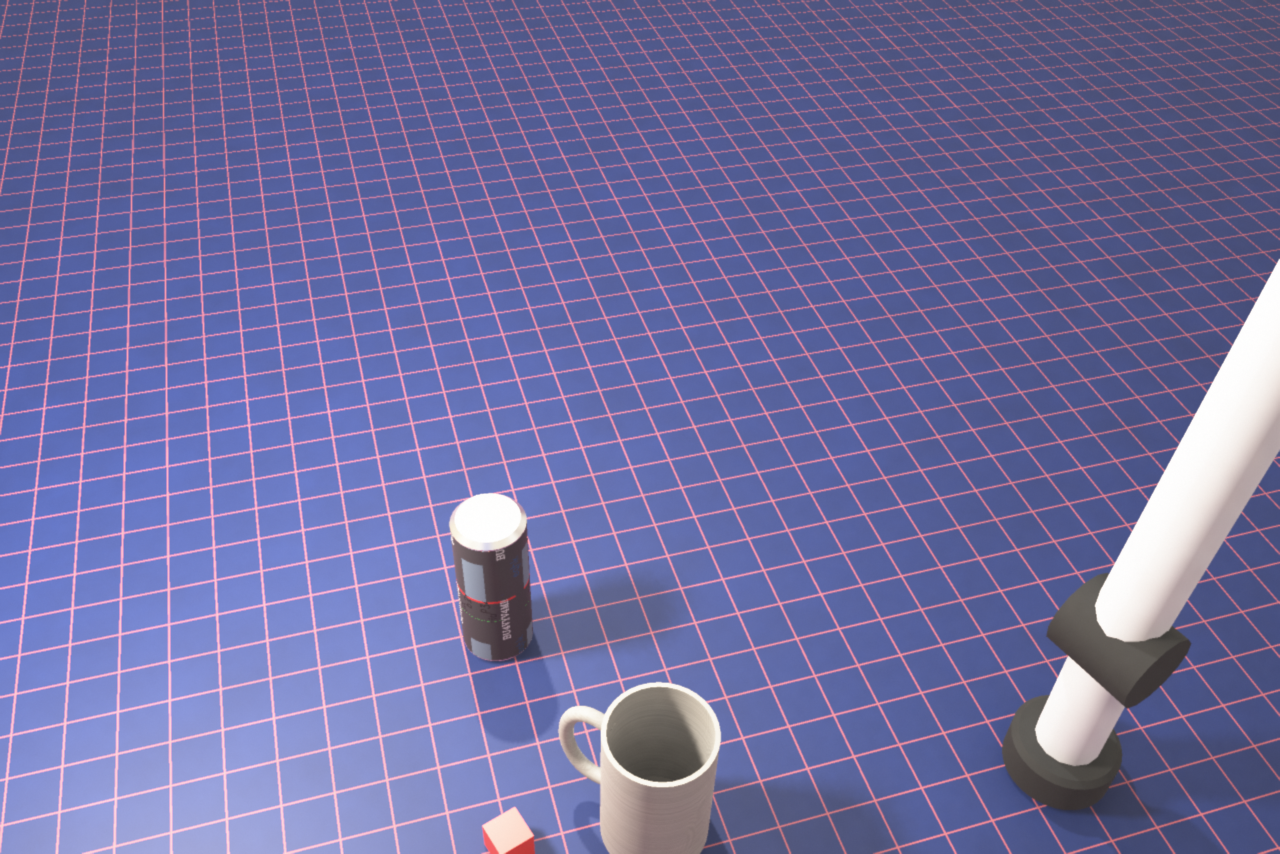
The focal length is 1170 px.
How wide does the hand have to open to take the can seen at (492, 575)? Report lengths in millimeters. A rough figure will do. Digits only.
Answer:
51
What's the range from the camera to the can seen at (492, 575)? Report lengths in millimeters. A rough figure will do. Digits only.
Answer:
811
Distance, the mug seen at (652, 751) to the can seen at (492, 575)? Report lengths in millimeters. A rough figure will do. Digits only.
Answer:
161
